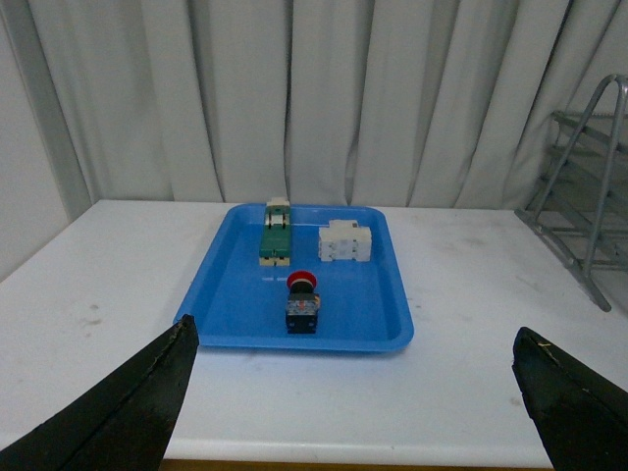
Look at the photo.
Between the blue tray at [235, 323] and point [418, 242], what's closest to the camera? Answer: the blue tray at [235, 323]
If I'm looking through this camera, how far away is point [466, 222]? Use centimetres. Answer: 70.6 centimetres
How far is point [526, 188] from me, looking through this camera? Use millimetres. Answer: 706 millimetres
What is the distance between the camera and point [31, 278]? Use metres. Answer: 0.545 metres
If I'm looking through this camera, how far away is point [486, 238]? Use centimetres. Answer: 65.8 centimetres
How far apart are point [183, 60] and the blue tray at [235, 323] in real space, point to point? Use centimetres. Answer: 40.8 centimetres
